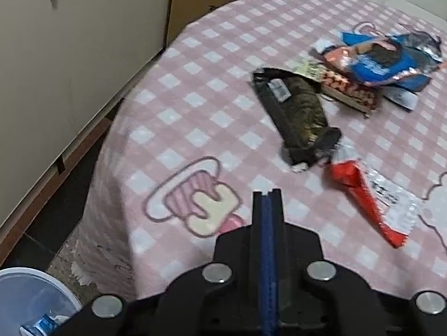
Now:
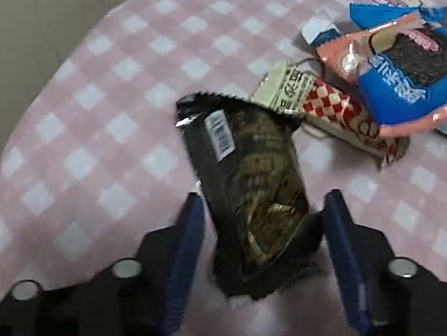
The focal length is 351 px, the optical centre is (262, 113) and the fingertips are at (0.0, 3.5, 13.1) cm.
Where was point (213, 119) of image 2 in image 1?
[273, 83]
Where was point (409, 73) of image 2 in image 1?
[379, 62]
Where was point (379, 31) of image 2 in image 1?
[361, 44]
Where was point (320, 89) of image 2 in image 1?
[329, 73]
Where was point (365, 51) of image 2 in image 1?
[353, 54]
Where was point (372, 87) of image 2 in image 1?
[359, 69]
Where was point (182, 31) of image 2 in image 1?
[224, 50]
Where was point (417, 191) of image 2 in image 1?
[388, 132]
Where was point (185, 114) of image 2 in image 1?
[257, 79]
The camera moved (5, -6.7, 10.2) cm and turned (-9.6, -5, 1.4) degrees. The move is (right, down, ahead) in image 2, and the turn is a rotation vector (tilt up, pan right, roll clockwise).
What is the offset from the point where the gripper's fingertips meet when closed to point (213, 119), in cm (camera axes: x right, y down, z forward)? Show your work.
Same point in image 1: (273, 83)
Lens distortion: small
With the camera's turn undone = (273, 83) rotated by (9.6, 5, -1.4) degrees = (303, 21)
Parallax in y = 21 − 119 = -98 px
Pixels from centre = 21 − 113 = -92 px
Depth = (focal length × move down − pixels from centre × move ahead) ÷ parallax = (351 × (-6.7) − (-92) × 10.2) ÷ (-98) = (-2351.7 − (-938.4)) ÷ (-98) = -1413.3 ÷ (-98) = 14.4 cm
Right of the camera = (x − centre x) × depth ÷ focal length = (213 − 262) × 14.4 ÷ 351 = -2.0 cm
Down from the camera = (y − centre y) × depth ÷ focal length = (119 − 113) × 14.4 ÷ 351 = 0.2 cm
From the fingertips = (right, down, depth) − fingertips = (-2.0, 0.2, 14.4) − (0.0, 3.5, 13.1) = (-2.0, -3.3, 1.3) cm
Would closing now pinch that exact spot? no
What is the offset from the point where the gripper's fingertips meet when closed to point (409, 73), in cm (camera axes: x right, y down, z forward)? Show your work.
Same point in image 1: (379, 62)
Lens distortion: noticeable, but triangulation still works here
With the camera's turn undone = (379, 62) rotated by (9.6, 5, -1.4) degrees = (418, -7)
Parallax in y = -7 − 73 = -80 px
Pixels from centre = -7 − 113 = -120 px
Depth = (focal length × move down − pixels from centre × move ahead) ÷ parallax = (351 × (-6.7) − (-120) × 10.2) ÷ (-80) = (-2351.7 − (-1224)) ÷ (-80) = -1127.7 ÷ (-80) = 14.1 cm
Right of the camera ≈ 6.3 cm
Down from the camera ≈ -1.7 cm
From the fingertips = (right, down, depth) − fingertips = (6.3, -1.7, 14.1) − (0.0, 3.5, 13.1) = (6.3, -5.2, 1.0) cm
Would closing now pinch that exact spot? no
